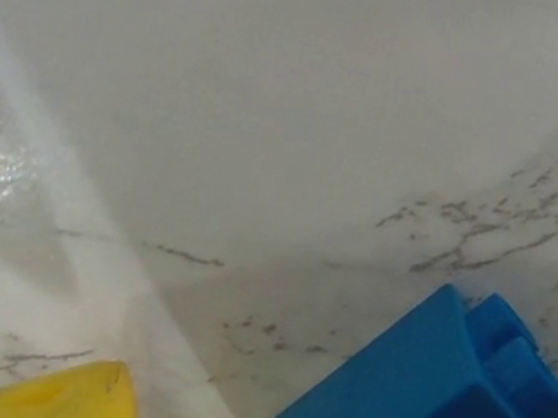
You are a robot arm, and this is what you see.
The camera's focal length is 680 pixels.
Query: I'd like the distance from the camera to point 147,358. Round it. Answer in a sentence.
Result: I'd estimate 4 inches.
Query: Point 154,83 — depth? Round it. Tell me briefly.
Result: Estimated at 4 inches.
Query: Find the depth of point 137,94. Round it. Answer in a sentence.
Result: It's roughly 4 inches from the lens.
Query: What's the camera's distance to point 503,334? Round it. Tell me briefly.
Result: Close to 3 inches.
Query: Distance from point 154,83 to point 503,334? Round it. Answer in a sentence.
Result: The distance is about 2 inches.
